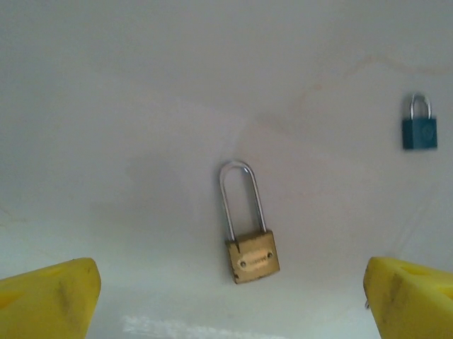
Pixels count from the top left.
To wedge a folded napkin into the gap between the brass padlock @ (253, 259) and the blue padlock @ (419, 128), which side of the brass padlock @ (253, 259) should it go against, from the camera's view: left or right?
Right
If a sideways scanning beam hits the blue padlock @ (419, 128) after the brass padlock @ (253, 259), is it travelling toward the left or right?
Right
If the screen darkens row by row starting at the top, which of the blue padlock @ (419, 128) or the brass padlock @ (253, 259) goes dark first?
The blue padlock
